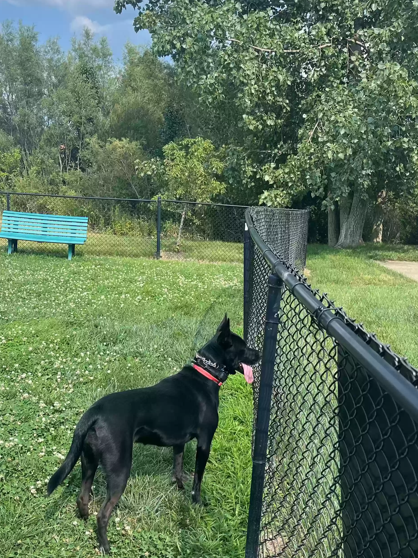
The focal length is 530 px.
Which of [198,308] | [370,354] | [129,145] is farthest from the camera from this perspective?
[129,145]

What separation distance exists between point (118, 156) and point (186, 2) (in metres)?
11.6

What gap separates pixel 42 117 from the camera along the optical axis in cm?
3684

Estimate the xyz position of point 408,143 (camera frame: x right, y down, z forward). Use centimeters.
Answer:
(455, -308, 1244)

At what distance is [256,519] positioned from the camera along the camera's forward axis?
2369 mm

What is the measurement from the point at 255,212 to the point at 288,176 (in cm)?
719

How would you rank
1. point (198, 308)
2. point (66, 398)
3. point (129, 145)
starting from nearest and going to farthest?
point (66, 398), point (198, 308), point (129, 145)

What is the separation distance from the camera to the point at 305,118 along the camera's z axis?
13.4 meters

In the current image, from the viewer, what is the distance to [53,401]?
426cm

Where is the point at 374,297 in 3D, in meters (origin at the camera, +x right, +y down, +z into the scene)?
(2.65, 0.30, 8.60)

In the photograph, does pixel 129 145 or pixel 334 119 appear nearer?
pixel 334 119

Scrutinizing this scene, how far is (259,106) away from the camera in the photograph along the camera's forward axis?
15.1m

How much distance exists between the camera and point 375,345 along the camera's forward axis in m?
1.56

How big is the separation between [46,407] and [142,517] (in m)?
1.55

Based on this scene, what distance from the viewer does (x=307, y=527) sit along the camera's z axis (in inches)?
110

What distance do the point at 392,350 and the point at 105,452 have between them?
5.57ft

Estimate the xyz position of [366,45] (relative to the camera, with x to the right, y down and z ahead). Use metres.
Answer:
(3.91, -5.78, 13.63)

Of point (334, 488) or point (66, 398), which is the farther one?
point (66, 398)

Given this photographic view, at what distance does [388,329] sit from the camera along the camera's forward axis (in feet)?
21.6

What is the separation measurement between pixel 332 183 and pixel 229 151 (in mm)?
4056

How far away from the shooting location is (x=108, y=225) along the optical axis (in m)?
19.3

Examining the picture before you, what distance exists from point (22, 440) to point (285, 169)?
37.5 ft

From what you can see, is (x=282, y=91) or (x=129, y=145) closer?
(x=282, y=91)
